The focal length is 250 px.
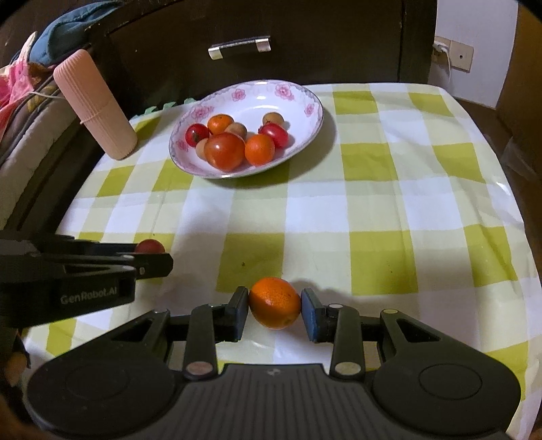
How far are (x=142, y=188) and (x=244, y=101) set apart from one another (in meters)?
0.182

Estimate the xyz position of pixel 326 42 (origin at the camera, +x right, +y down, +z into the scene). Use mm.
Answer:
(74, -266, 268)

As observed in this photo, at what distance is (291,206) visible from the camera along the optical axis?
9.38 inches

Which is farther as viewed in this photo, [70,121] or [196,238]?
[70,121]

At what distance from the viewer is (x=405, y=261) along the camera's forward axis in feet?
0.620

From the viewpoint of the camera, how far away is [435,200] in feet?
0.676

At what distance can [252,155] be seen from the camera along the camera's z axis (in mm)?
242

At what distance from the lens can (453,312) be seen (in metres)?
0.158

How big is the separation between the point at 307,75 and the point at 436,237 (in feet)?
0.951

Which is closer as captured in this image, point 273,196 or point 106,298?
point 106,298

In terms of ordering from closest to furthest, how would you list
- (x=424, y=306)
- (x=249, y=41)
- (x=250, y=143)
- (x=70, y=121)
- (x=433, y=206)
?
(x=424, y=306) → (x=433, y=206) → (x=250, y=143) → (x=249, y=41) → (x=70, y=121)

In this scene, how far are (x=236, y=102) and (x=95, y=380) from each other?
1.167ft

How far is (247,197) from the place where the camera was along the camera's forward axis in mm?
254

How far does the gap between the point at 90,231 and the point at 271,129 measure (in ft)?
0.871

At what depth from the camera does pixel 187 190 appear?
10.80 inches

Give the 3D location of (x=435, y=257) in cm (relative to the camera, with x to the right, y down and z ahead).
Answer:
(13.9, 1.9, 18.3)

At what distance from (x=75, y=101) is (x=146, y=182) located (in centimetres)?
16.4

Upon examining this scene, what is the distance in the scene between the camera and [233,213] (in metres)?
0.247

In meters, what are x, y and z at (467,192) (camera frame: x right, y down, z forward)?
(0.196, -0.044, 0.196)

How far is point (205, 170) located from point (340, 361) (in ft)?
0.789

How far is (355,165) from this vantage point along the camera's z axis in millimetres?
248

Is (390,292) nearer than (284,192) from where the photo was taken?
Yes

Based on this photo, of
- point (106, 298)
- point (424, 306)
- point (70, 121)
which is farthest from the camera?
point (70, 121)
